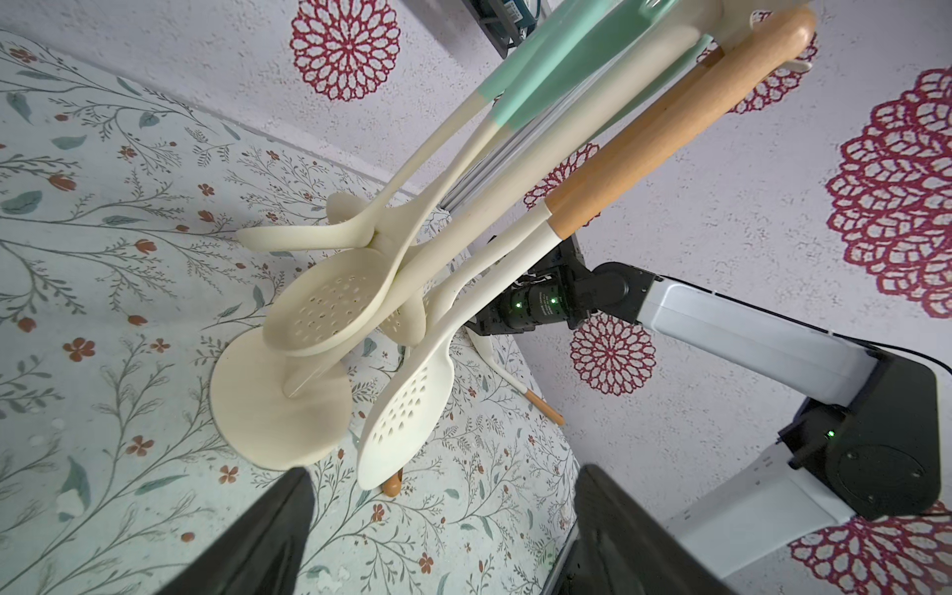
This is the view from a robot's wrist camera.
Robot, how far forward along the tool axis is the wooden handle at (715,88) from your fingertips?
10.9 centimeters more.

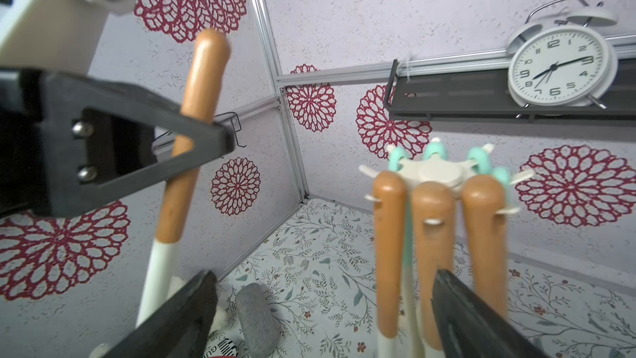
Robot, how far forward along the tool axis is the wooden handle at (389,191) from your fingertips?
5.4 centimeters more.

